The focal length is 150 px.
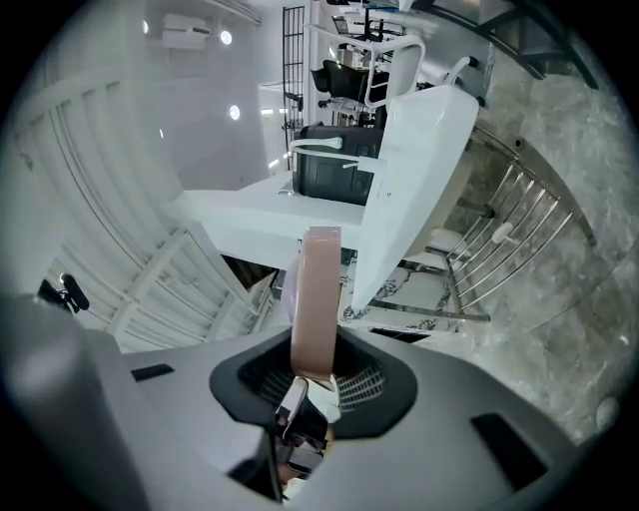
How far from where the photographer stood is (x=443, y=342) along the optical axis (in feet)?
2.744

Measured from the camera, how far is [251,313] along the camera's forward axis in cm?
369.7

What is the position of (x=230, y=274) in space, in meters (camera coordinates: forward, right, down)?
(2.492, -1.637, 0.355)

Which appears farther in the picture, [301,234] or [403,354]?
[301,234]

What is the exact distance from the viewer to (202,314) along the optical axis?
2.183m

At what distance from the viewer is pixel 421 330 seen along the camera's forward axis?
0.782m

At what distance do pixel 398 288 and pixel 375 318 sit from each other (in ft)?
0.953

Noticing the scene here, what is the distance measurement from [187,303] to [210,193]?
71.69 inches

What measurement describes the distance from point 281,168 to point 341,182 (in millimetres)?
5995

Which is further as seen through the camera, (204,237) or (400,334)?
(204,237)

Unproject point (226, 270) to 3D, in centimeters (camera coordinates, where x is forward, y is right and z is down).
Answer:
(236.6, -163.5, 27.0)

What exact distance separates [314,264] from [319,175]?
1.093 metres

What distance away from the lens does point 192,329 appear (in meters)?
1.951

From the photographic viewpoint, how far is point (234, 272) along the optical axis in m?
2.699

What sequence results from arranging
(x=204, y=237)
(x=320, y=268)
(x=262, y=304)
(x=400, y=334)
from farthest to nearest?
(x=262, y=304) → (x=204, y=237) → (x=400, y=334) → (x=320, y=268)

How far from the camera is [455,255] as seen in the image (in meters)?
0.721

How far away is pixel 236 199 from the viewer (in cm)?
107.5

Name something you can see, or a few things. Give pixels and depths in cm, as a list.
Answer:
- soap dish (318,300): 8.7 cm
